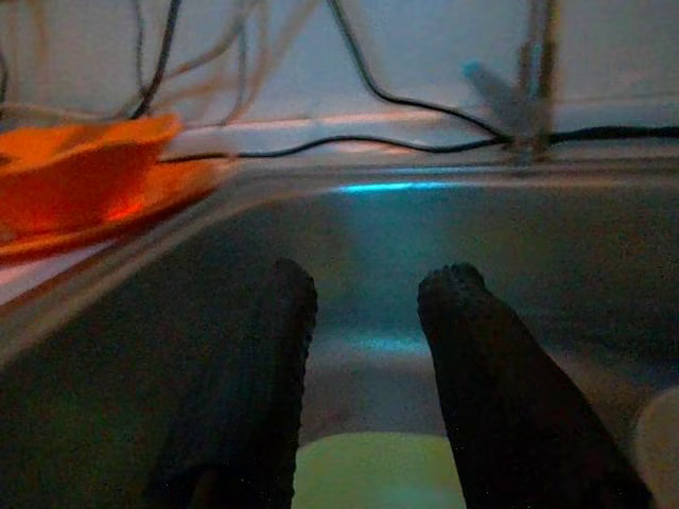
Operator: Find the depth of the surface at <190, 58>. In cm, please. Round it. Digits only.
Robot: 44
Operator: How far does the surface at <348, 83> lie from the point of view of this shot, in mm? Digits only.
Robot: 414
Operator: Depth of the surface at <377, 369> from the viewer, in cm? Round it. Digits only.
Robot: 38
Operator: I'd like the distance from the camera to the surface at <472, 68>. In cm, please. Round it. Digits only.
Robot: 37
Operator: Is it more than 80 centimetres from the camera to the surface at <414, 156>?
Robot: No.
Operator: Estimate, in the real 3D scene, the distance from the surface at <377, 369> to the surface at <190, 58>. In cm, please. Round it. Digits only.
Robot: 36
